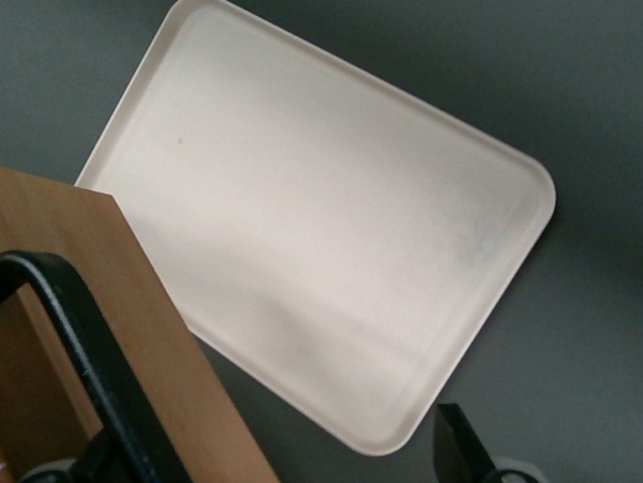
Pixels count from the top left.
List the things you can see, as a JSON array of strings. ["off-white tray", "dark grey surface", "brown wooden object", "black curved bar", "black part at the bottom edge"]
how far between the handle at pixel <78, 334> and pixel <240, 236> 30.6 cm.
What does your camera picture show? It shows an empty off-white tray on a dark grey surface, partly hidden by a brown wooden object and a black curved bar at the lower left.
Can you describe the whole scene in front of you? A pale, shallow tray with rounded corners lies at an angle on a dark grey surface, and it looks empty. A brown wooden object with a curved black bar in front of it covers the lower left. Another black part pokes in at the bottom edge, towards the right.
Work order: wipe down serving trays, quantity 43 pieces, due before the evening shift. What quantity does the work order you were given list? 43 pieces
